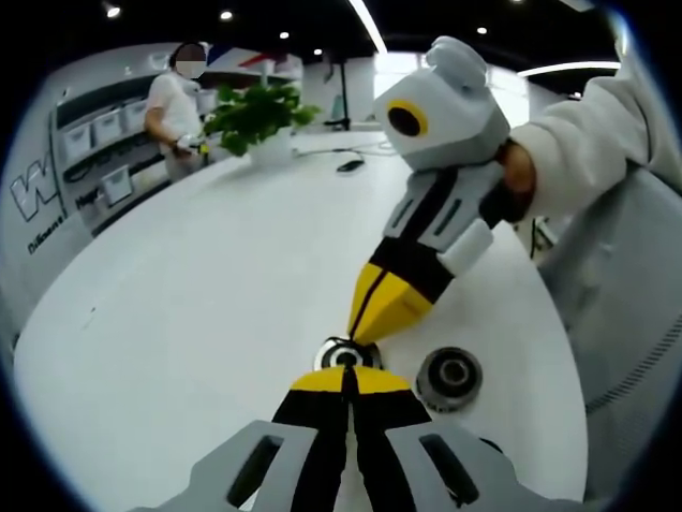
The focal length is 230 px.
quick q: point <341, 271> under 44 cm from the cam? yes
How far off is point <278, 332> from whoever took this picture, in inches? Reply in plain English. From where the picture was taken, point <278, 332> is about 6.8 in away.
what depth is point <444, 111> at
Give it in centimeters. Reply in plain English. The distance from the camera to point <444, 111> is 9.4 cm.
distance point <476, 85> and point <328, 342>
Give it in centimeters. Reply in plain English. A straight line from point <476, 85> to point <328, 342> would be 18.9 cm long.
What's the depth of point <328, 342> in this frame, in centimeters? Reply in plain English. The camera is separated from point <328, 342> by 14.3 cm.
